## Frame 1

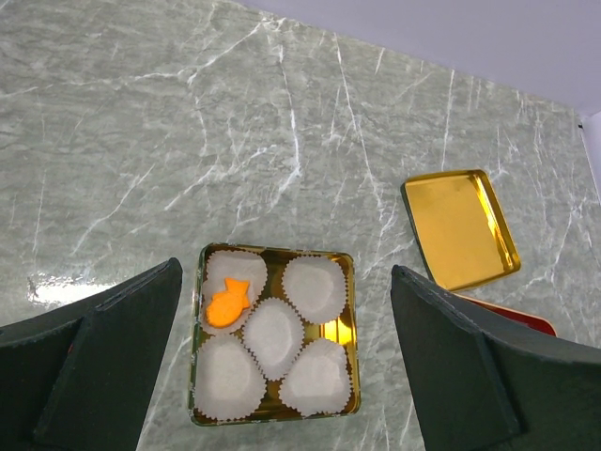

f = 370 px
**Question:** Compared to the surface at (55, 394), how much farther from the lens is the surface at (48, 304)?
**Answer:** 28 centimeters

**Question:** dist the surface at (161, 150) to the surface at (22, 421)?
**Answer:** 41 centimeters

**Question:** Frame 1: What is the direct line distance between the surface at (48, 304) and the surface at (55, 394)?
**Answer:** 34 centimeters

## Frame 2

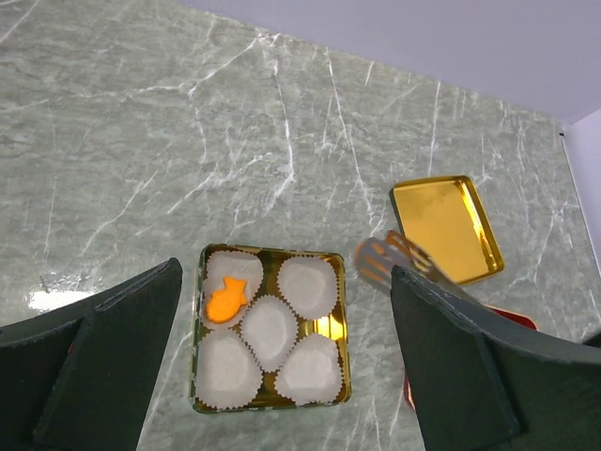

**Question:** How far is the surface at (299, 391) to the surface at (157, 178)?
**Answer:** 30 centimeters

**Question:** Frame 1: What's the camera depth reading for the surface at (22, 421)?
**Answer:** 7 centimeters

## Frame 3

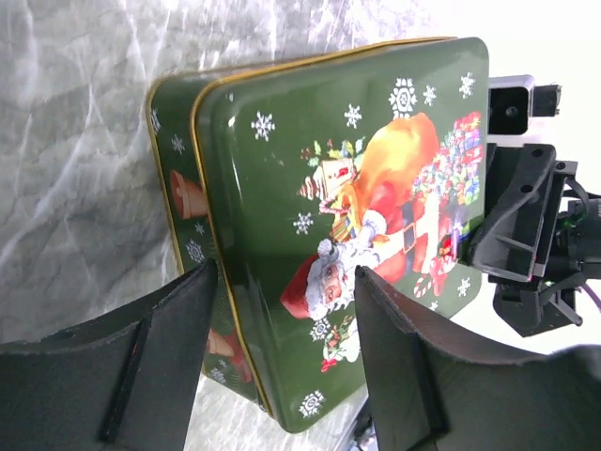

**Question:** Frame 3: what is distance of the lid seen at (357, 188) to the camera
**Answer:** 15 centimeters

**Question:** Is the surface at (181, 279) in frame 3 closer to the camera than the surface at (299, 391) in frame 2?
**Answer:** yes

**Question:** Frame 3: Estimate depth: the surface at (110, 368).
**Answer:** 7 centimeters

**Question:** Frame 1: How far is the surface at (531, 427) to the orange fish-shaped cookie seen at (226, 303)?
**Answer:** 35 centimeters

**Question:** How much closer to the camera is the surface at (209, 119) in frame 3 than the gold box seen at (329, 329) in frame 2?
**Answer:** 33 centimeters

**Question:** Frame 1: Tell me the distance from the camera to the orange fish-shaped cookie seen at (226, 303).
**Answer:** 39 centimeters

